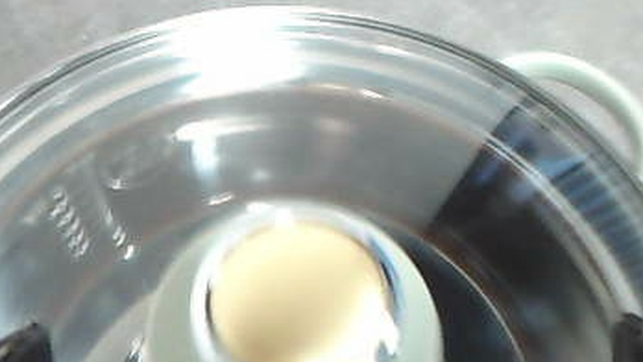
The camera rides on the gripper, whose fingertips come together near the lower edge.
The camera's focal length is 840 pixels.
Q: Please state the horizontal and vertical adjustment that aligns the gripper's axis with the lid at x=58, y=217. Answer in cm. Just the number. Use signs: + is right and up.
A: -9.3, -4.0
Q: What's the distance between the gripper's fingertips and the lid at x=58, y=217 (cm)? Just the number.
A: 17.7
